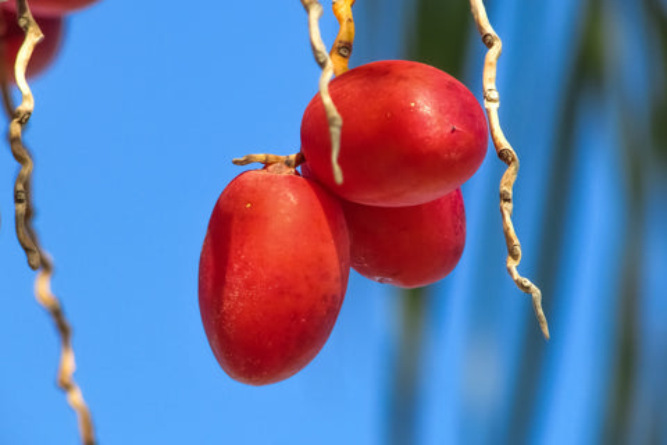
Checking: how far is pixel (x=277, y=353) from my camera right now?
239 mm
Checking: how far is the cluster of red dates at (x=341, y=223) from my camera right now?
245 mm
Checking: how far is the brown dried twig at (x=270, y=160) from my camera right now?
253 mm
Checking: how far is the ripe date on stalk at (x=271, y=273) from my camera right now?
235 mm
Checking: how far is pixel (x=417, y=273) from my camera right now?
269 mm
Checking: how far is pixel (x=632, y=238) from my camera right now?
239 mm
